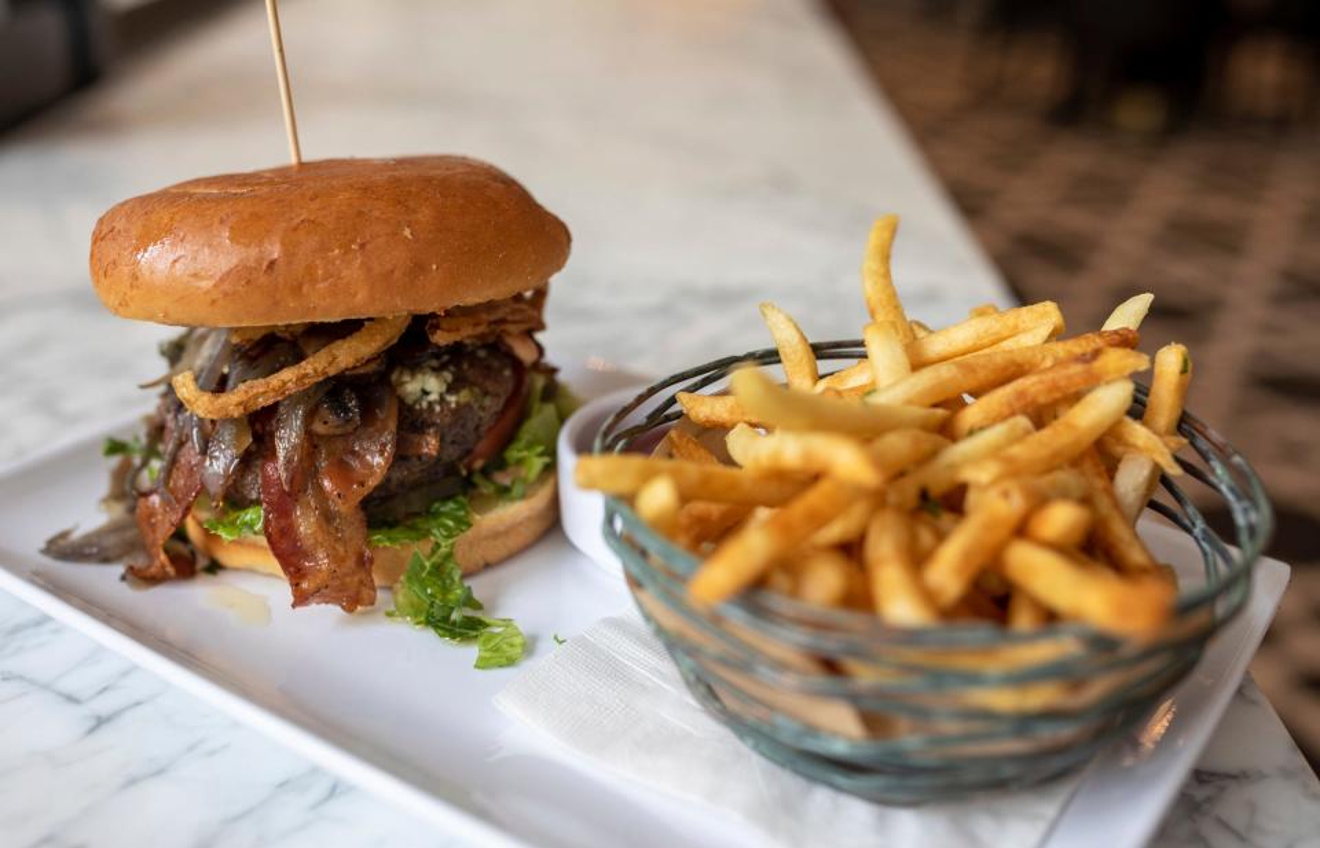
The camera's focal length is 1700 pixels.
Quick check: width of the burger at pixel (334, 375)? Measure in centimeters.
13.1 centimeters
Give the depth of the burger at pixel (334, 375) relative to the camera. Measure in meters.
0.452 meters
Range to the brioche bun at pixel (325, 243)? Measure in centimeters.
42.6 centimeters
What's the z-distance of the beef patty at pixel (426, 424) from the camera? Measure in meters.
0.457 meters
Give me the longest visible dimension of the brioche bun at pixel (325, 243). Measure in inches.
4.8 inches
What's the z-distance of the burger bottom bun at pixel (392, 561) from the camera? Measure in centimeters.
44.8 centimeters
